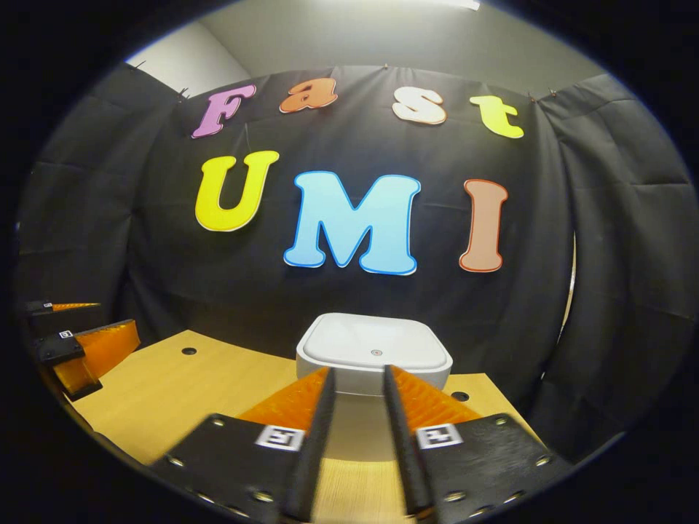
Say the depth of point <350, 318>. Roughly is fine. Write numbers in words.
three hundred ninety-seven millimetres
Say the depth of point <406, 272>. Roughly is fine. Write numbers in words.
five hundred seventy-three millimetres
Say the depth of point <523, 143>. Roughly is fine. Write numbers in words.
five hundred thirty-three millimetres
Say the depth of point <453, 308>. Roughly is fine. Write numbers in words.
six hundred three millimetres
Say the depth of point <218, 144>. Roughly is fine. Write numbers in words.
six hundred fifty-seven millimetres
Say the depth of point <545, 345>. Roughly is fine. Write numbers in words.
five hundred twenty-three millimetres
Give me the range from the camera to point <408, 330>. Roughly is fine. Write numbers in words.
three hundred forty-eight millimetres
